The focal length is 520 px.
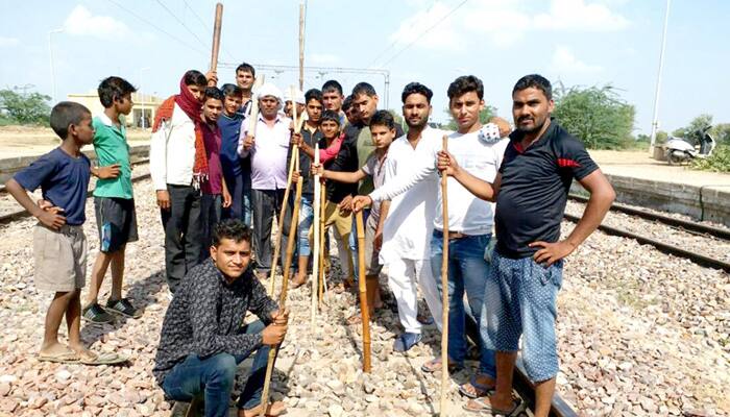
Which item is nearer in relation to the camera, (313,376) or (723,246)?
(313,376)

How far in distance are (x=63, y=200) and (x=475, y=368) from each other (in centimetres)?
318

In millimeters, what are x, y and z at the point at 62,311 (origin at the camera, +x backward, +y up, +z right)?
(-3566, -710, -2095)

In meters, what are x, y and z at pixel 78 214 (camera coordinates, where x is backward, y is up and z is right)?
(-3.59, -0.04, -1.99)

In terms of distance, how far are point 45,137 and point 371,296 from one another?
3261 cm

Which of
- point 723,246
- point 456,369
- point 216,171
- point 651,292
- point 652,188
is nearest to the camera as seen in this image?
point 456,369

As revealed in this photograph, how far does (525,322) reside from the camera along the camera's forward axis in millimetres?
2900

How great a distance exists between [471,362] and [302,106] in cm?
317

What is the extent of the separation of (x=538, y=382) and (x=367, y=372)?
53.1 inches

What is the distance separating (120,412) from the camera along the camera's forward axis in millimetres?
3184

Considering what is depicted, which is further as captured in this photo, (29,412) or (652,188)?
(652,188)

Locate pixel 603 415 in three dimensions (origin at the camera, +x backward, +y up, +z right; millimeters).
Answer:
(-3381, -1357, 1562)

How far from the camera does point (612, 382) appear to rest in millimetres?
3762

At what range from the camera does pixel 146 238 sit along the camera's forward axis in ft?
26.0

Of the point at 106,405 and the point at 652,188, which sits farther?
the point at 652,188

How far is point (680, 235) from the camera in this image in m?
9.20

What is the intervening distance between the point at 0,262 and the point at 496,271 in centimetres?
615

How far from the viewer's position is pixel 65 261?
3.50 metres

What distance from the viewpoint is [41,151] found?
64.6ft

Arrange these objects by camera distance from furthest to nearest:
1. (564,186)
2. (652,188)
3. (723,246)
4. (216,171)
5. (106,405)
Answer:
(652,188), (723,246), (216,171), (106,405), (564,186)

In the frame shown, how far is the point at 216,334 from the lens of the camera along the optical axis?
2822mm

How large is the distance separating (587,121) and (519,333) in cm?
3624

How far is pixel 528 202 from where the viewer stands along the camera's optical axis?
2.83 m
